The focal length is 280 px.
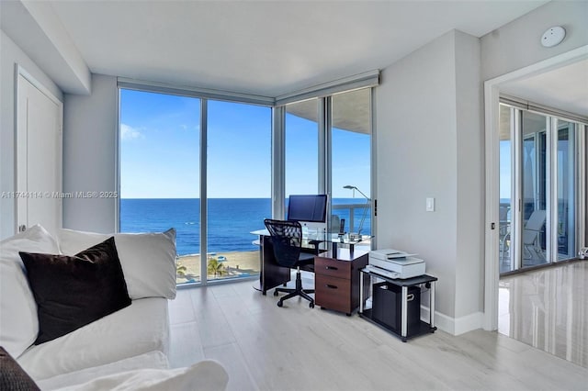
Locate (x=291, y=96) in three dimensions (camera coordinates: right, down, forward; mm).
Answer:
(-31, -1343, 3865)

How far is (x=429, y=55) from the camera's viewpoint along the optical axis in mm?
2588

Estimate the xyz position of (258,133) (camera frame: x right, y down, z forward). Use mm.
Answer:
(-522, -916, 4199)

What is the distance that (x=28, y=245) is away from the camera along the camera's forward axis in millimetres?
1404

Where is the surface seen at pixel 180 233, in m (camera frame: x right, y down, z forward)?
(-1.46, 0.49, 3.65)

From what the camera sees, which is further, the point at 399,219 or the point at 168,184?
the point at 168,184

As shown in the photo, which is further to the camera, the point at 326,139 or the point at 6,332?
the point at 326,139

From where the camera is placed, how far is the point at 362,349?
214 centimetres

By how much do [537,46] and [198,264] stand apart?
3.97 metres

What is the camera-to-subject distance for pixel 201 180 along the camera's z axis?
369 cm

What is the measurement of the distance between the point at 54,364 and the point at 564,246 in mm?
6430

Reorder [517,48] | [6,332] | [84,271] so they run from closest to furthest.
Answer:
[6,332]
[84,271]
[517,48]

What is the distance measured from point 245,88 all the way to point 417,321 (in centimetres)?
324

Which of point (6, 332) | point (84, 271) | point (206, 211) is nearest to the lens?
point (6, 332)

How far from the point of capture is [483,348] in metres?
2.15

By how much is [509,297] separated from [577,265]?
2419mm

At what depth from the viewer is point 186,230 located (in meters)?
3.66

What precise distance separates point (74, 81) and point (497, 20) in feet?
12.4

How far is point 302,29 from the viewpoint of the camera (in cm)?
237

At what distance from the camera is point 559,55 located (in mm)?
1997

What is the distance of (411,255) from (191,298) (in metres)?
2.39

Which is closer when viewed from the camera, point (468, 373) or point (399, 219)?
point (468, 373)

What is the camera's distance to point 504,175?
4.03 metres
